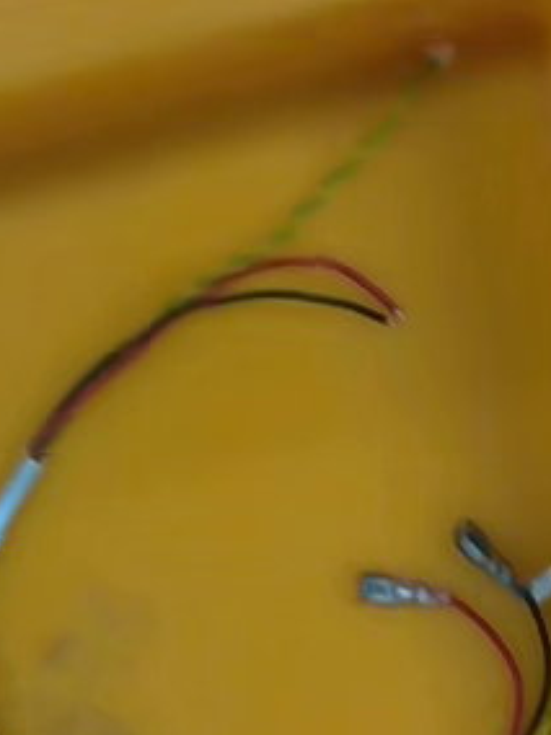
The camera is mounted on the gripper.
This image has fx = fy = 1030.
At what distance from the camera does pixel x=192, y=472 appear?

Pixel x=192, y=472 sits about 23.1 cm away.

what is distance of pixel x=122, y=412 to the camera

It's roughly 22.7 cm from the lens.

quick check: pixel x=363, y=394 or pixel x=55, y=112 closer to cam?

The closer one is pixel x=55, y=112.

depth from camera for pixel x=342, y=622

The depth is 24.0 cm.

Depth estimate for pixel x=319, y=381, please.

Looks like 22.9 cm.

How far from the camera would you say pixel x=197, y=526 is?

That's 23.3 cm.

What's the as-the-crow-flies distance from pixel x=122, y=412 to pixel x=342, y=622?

That's roughly 7.2 cm.

